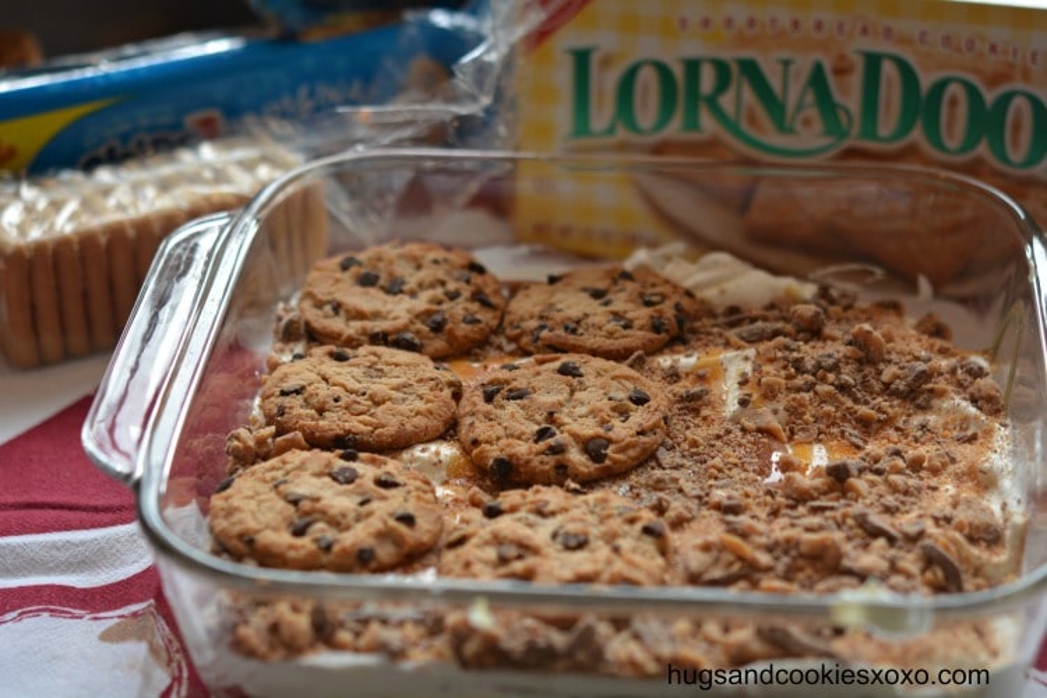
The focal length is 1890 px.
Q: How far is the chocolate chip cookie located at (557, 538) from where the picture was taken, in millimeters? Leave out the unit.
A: 470
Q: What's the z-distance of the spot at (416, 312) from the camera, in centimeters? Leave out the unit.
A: 57.7
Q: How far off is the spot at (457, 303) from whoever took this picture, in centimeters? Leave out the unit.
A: 58.3
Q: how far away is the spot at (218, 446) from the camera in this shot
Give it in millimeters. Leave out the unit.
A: 523
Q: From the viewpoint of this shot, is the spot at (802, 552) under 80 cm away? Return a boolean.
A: True
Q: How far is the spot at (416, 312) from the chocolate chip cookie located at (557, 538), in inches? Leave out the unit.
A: 5.0
